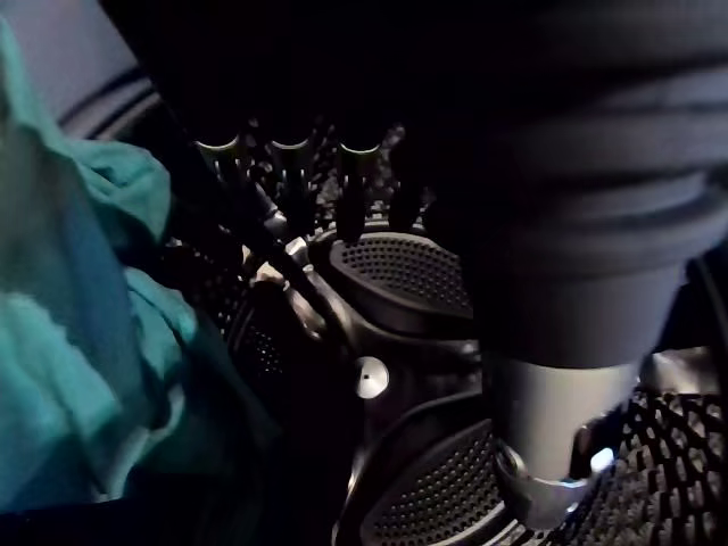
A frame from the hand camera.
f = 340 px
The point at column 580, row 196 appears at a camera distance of 0.05 meters.
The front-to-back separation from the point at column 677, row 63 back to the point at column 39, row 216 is 0.05 meters.
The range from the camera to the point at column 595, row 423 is 0.07 meters.
